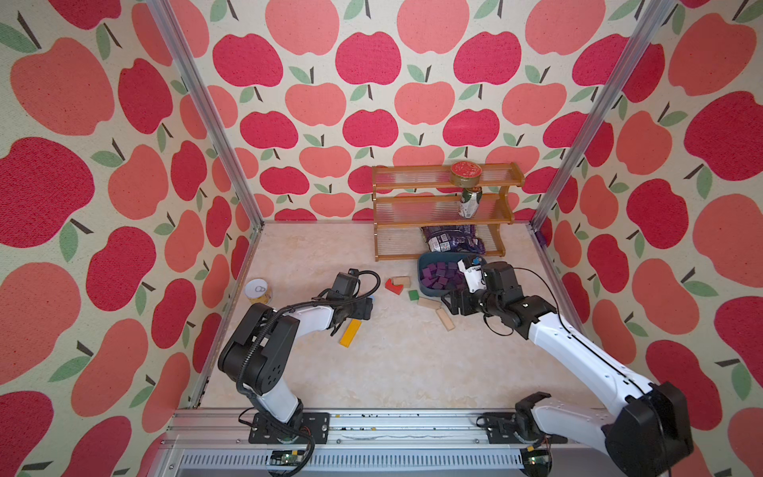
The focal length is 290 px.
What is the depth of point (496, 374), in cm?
84.5
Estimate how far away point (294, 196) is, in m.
1.173
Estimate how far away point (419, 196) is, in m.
1.159
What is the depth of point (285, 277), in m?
1.060
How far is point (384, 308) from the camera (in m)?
0.983
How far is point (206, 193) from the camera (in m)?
0.909
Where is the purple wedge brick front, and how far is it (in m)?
(427, 274), 1.040 m
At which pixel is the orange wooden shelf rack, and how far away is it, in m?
(418, 209), 1.218 m
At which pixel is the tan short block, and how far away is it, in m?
(406, 281), 1.028 m
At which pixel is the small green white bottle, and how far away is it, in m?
(468, 206), 0.984 m
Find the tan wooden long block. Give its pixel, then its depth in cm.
(445, 318), 94.8 cm
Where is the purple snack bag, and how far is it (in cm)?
(441, 238), 108.3 cm
